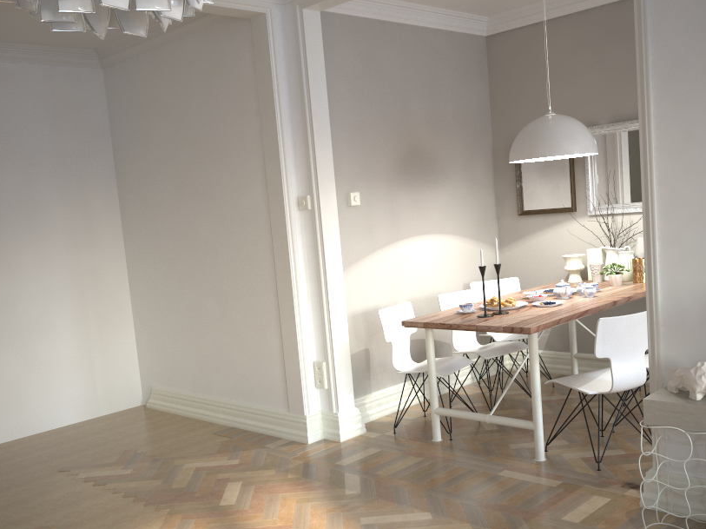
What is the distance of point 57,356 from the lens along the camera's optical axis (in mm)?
5647

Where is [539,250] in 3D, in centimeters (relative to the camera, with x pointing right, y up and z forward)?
(145, 11, 609)

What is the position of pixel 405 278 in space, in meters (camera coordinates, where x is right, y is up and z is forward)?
(0.37, -0.10, 5.49)

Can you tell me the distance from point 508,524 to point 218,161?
2969 millimetres

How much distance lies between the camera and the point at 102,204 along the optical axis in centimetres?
594

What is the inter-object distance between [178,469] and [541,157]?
282 cm

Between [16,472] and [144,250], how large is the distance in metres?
1.92

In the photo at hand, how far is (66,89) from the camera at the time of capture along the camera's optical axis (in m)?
5.75

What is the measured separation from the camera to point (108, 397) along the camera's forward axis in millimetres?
5933

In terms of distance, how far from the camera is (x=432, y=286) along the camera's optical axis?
5.71m

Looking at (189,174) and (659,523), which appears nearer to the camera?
(659,523)

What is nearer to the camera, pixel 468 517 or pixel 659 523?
pixel 659 523

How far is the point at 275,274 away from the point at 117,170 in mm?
1961

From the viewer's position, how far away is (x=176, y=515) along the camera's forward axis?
12.2 ft

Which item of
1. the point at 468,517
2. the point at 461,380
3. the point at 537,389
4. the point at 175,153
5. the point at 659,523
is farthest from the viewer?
the point at 461,380

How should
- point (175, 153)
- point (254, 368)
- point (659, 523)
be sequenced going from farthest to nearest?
1. point (175, 153)
2. point (254, 368)
3. point (659, 523)

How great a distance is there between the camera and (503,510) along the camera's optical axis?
350 cm

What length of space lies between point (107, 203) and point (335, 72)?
85.9 inches

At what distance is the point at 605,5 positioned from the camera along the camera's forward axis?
5535 millimetres

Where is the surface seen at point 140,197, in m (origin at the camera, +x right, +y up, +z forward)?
(-1.62, 0.51, 5.82)

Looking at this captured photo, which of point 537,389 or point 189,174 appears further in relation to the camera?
point 189,174

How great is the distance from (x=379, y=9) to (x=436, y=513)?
3.34 metres

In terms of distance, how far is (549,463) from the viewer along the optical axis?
4065 mm
